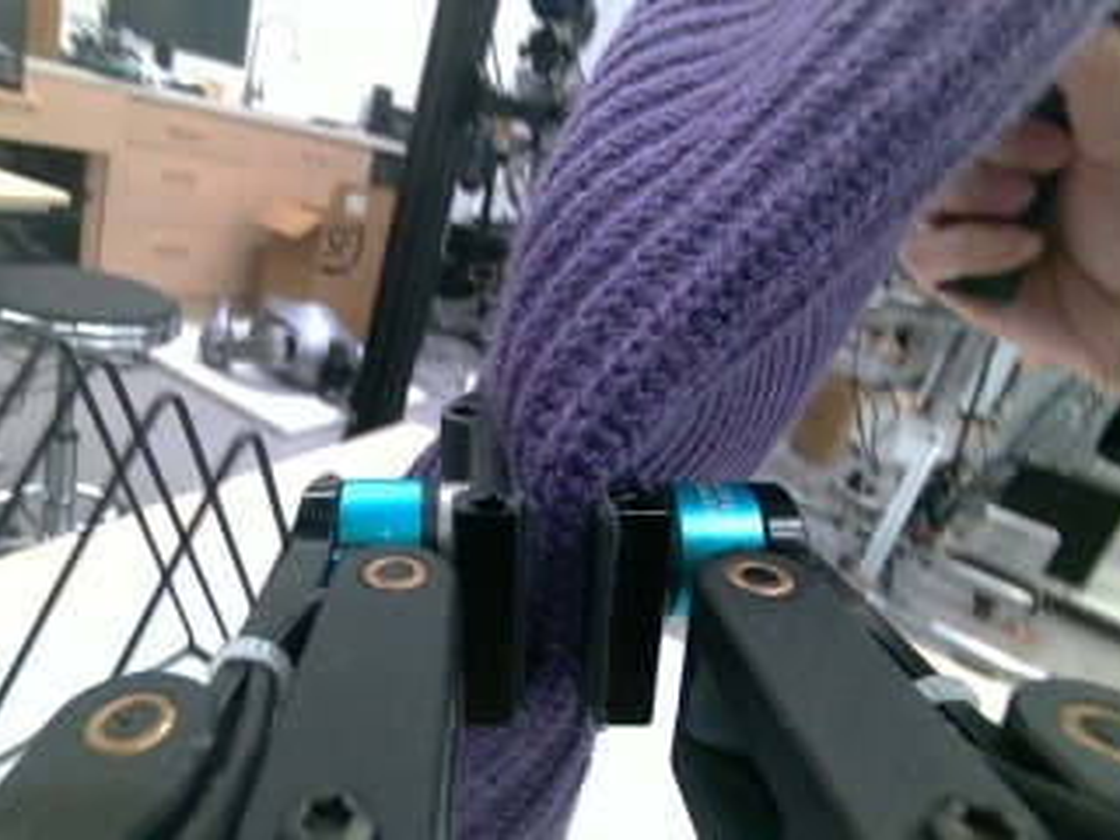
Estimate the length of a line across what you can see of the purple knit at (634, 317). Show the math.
Actual size ≈ 4.1 cm
Opposite edges: (520, 241), (785, 418)
Apparent size = √((785 − 520)² + (418 − 241)²) = 319 px
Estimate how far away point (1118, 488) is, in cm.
226.7
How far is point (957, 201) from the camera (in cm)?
25.3
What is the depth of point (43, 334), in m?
1.01
